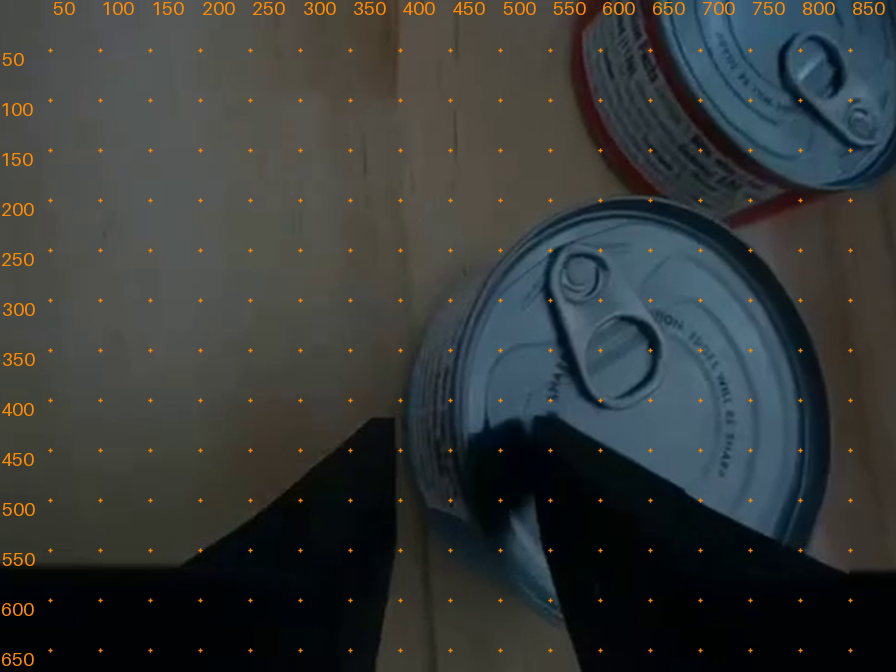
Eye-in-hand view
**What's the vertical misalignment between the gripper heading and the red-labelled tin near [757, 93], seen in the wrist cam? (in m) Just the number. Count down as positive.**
-0.060

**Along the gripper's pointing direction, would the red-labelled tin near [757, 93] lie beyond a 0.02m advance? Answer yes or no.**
Yes.

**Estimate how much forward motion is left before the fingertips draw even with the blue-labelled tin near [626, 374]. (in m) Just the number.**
0.010

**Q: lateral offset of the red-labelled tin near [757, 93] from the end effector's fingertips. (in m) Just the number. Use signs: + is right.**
0.069

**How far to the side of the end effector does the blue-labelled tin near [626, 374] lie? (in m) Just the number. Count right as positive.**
0.031

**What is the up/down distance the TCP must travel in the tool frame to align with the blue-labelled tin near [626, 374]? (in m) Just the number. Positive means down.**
-0.009

